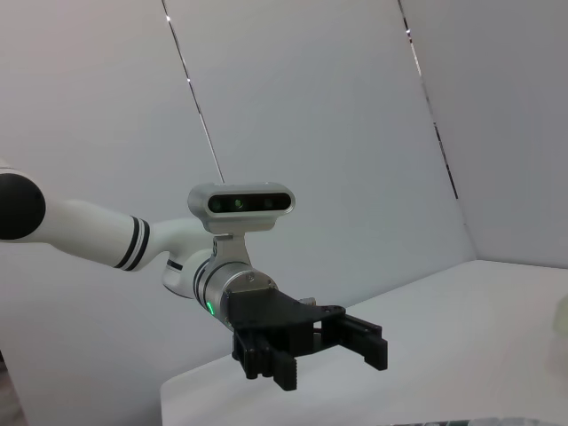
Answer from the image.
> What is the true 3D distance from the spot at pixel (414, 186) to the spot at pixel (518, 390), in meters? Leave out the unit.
0.535
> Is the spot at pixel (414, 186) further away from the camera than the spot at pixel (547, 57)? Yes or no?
yes
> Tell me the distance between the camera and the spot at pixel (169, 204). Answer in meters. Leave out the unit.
0.894
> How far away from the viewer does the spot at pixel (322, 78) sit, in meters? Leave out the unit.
0.946
